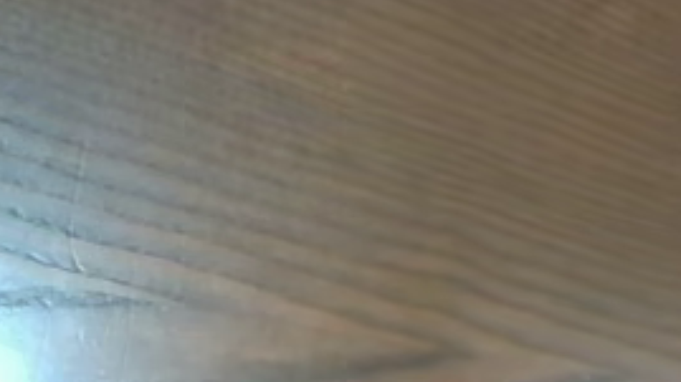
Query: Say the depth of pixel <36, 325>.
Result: 9.0 inches
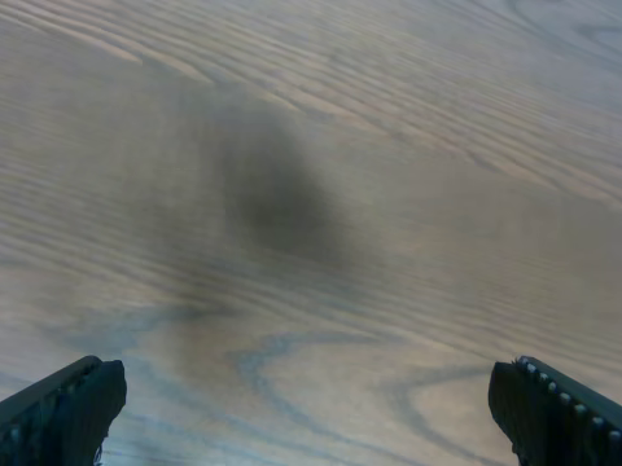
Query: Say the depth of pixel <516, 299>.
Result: 14.1 inches
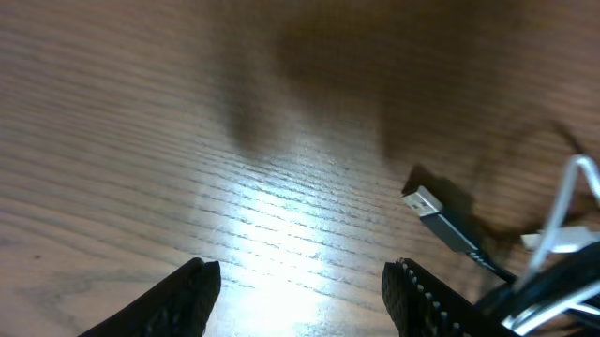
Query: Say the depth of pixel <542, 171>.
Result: 5.0 inches
